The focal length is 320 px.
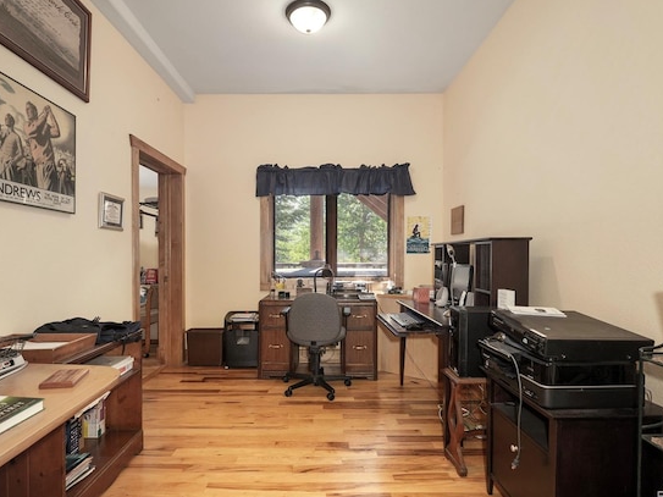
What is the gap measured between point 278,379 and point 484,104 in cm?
335

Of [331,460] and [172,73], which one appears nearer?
[331,460]

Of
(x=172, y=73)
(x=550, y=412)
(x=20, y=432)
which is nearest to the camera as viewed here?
(x=20, y=432)

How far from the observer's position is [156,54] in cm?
305

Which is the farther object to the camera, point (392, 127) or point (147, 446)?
point (392, 127)

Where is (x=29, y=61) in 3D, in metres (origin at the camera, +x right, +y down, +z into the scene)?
(-1.68, -1.04, 1.87)

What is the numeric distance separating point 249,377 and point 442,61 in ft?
12.5

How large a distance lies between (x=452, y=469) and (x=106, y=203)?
3.07 m

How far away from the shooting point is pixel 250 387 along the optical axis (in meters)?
3.25

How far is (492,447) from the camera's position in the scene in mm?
1777

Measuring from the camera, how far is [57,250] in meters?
2.09

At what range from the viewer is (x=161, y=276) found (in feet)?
12.6

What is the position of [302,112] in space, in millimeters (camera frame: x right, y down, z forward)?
(-347, -1641, 3918)

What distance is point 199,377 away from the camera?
11.5 feet

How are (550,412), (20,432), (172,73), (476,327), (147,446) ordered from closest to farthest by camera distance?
(20,432) → (550,412) → (476,327) → (147,446) → (172,73)

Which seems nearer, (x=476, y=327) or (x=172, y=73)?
(x=476, y=327)

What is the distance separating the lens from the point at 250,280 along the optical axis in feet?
13.1

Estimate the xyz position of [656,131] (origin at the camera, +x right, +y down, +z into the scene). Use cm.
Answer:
(139, -50, 132)

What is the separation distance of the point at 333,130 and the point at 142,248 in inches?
140

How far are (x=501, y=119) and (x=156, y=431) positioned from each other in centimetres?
361

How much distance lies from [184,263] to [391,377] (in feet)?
9.01

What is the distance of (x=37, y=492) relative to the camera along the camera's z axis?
4.84 ft

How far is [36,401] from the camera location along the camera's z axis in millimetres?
1107
